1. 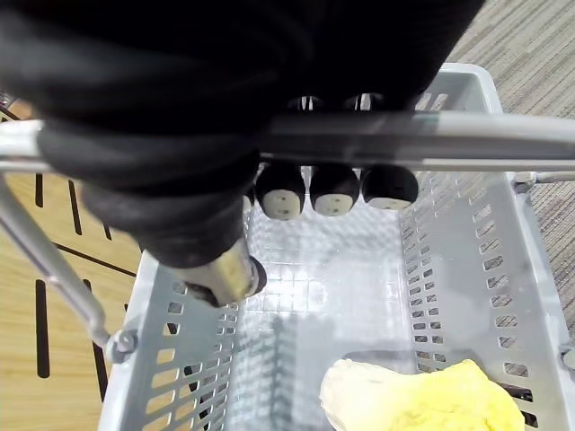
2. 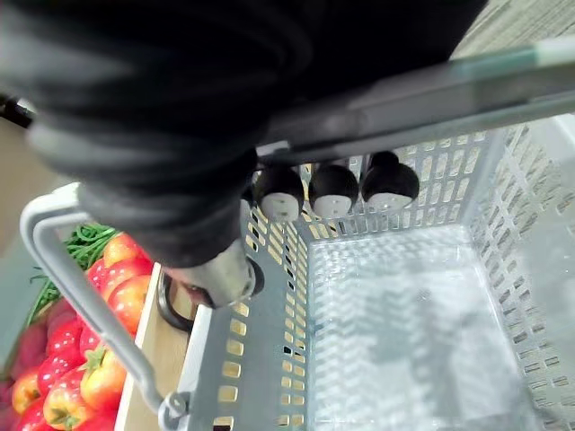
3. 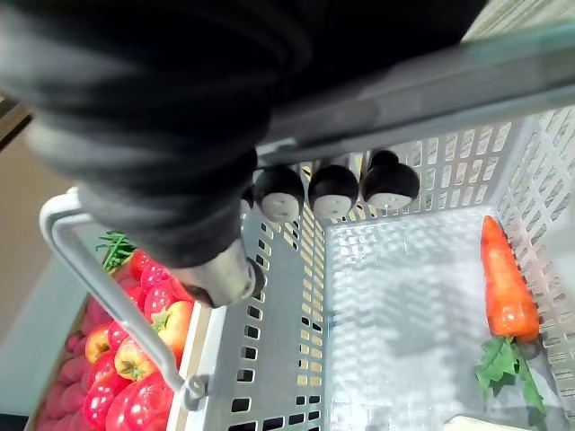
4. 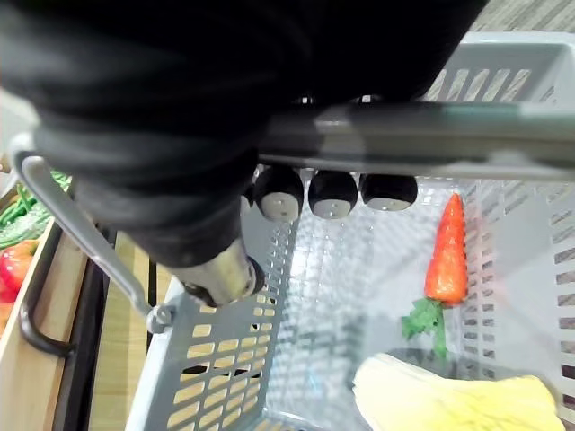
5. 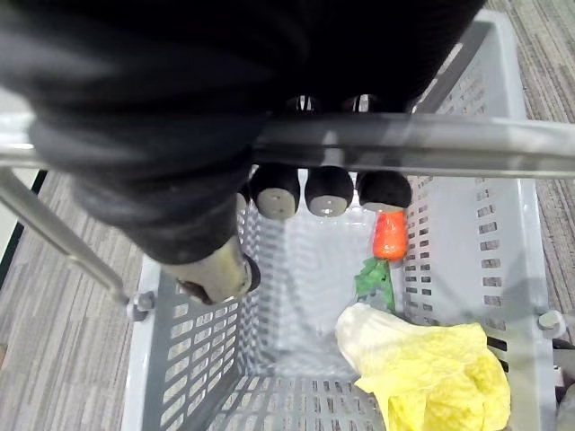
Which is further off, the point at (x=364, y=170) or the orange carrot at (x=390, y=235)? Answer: The orange carrot at (x=390, y=235).
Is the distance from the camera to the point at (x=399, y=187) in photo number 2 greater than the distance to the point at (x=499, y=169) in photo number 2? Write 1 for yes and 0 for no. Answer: 0
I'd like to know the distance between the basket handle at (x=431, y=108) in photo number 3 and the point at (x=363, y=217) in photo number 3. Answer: 312 millimetres.
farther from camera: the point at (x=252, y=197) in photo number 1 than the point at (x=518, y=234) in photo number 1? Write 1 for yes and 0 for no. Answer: 0
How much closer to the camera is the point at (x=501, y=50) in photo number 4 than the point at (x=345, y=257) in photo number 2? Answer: 182 millimetres.
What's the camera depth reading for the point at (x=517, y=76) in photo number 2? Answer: 62 millimetres.
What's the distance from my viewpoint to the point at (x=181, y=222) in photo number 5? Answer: 62 millimetres.
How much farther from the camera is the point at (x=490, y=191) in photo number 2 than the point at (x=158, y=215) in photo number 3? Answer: 213 millimetres.
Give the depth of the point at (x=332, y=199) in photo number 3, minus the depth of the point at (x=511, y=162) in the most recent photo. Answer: 23 millimetres.
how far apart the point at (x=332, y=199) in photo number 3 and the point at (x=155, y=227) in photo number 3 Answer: 60 millimetres.
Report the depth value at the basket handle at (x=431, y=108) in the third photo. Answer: 69 millimetres.
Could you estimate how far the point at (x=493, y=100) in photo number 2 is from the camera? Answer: 66 millimetres.
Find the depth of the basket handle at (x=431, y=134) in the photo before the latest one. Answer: 72 millimetres.
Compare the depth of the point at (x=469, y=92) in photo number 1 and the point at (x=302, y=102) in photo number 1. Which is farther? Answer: The point at (x=469, y=92) in photo number 1.
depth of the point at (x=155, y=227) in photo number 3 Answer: 63 millimetres.
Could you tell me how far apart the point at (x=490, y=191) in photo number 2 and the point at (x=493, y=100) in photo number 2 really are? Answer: 263 millimetres.
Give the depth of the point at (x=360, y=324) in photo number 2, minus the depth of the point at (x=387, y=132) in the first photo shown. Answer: 251 millimetres.
